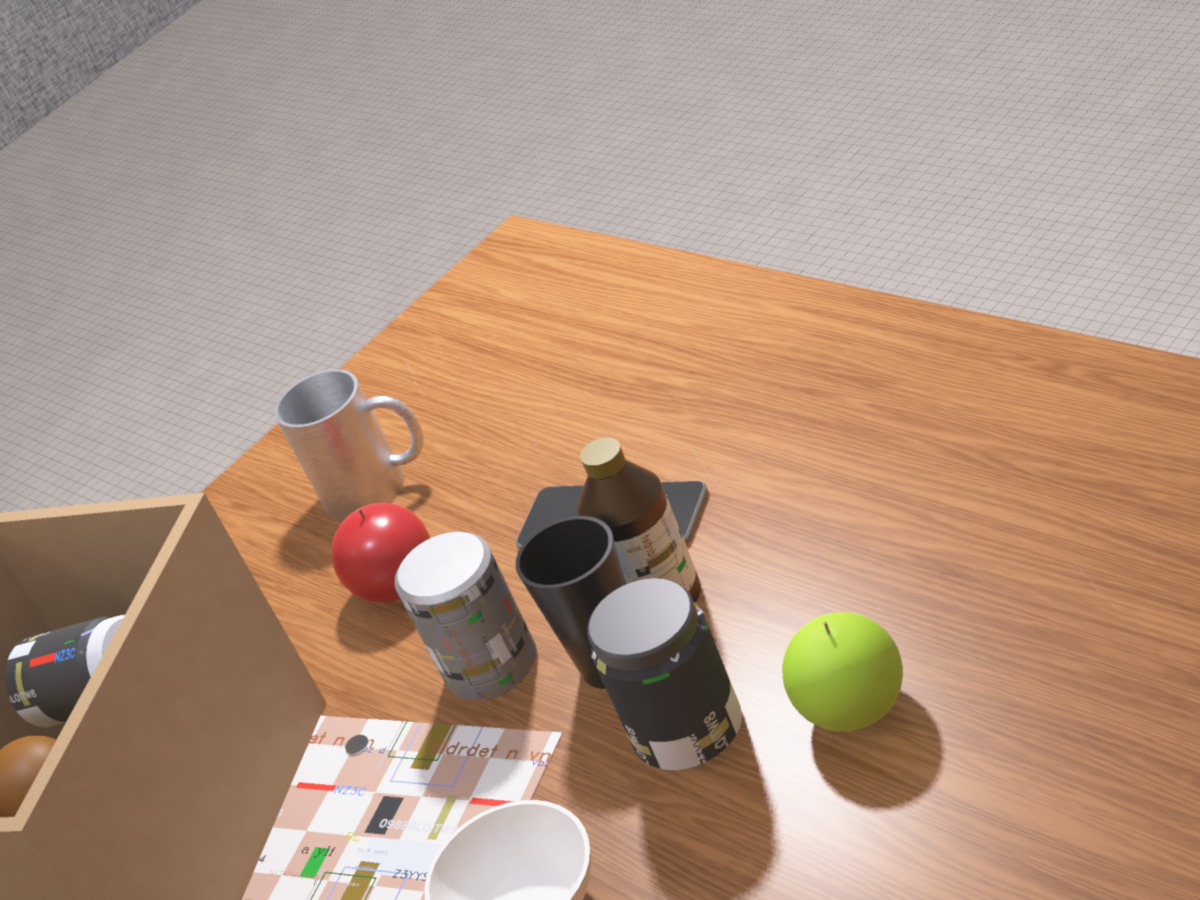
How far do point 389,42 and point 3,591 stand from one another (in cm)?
311.3

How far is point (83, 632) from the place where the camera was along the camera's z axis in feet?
4.612

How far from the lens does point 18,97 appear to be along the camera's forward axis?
15.349 feet

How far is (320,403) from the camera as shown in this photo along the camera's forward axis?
1728 mm

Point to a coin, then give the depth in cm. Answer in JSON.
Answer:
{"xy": [356, 744], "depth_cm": 149.6}

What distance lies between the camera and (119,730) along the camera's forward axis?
130.0 cm

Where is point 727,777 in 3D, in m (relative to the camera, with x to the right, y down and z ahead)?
(0.086, 0.221, 1.357)

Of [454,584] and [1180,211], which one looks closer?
[454,584]

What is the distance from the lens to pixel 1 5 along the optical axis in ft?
15.086

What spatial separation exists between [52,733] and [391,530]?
300 millimetres

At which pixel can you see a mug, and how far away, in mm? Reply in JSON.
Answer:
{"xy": [344, 441], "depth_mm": 1671}

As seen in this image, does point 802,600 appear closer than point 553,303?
Yes

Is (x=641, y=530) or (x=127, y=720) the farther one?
(x=641, y=530)

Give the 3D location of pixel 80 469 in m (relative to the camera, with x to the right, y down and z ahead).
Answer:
(-0.902, 0.034, 3.488)

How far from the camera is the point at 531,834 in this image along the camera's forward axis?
1345mm

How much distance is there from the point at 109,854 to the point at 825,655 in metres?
0.477

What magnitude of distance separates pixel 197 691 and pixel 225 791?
0.252ft

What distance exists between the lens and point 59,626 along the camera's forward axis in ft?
5.055

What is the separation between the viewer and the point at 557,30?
421.8cm
